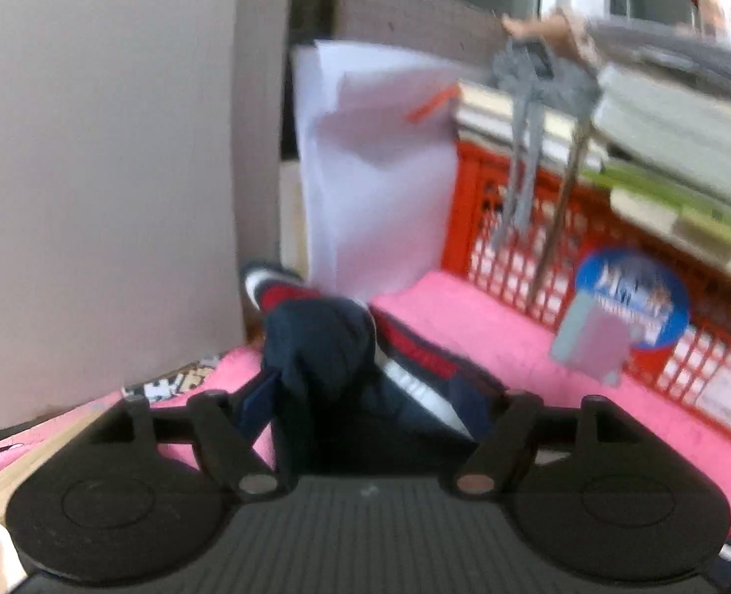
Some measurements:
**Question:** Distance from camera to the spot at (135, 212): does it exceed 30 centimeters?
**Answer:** No

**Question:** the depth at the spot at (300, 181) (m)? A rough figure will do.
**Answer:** 0.24 meters

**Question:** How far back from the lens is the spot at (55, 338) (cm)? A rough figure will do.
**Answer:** 15 centimeters

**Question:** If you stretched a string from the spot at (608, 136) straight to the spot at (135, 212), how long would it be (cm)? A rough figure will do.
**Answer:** 28 centimeters

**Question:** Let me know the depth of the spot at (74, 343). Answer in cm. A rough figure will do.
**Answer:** 16 centimeters

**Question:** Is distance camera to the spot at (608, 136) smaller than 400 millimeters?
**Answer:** Yes

